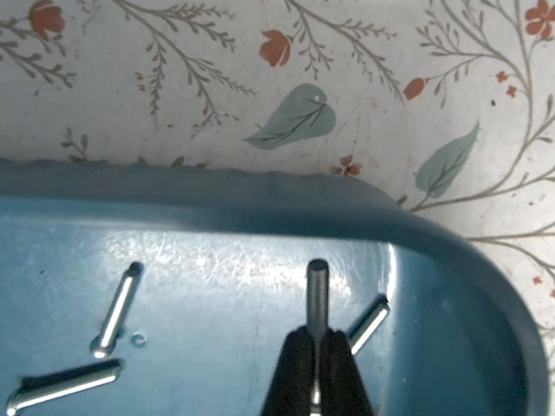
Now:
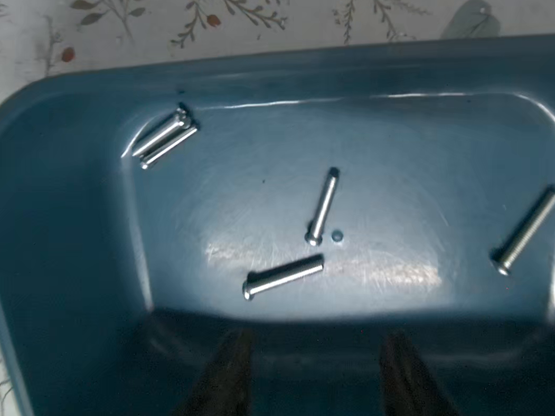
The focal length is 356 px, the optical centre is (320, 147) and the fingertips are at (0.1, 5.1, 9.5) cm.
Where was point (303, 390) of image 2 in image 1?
out of view
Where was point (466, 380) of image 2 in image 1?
out of view
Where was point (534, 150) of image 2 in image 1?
[363, 262]
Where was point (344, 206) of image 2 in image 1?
[147, 306]
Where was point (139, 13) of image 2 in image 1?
out of view
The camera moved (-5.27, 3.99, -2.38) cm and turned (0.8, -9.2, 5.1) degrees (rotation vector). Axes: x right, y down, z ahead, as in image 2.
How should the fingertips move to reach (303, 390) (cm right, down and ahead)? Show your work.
Match in image 1: out of view, so can't triangulate
Depth by eye: about 18.2 cm
Right of the camera: about -0.8 cm
Down from the camera: about 11.6 cm
Offset = (right, down, depth) - fingertips = (-0.8, 11.6, 18.2) - (0.1, 5.1, 9.5) = (-0.9, 6.5, 8.7) cm
Between the fingers? no
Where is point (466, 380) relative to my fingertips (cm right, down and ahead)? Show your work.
Match in image 1: out of view, so can't triangulate
Depth by eye: about 17.8 cm
Right of the camera: about 7.3 cm
Down from the camera: about 10.9 cm
Offset = (right, down, depth) - fingertips = (7.3, 10.9, 17.8) - (0.1, 5.1, 9.5) = (7.2, 5.8, 8.3) cm
Between the fingers? no
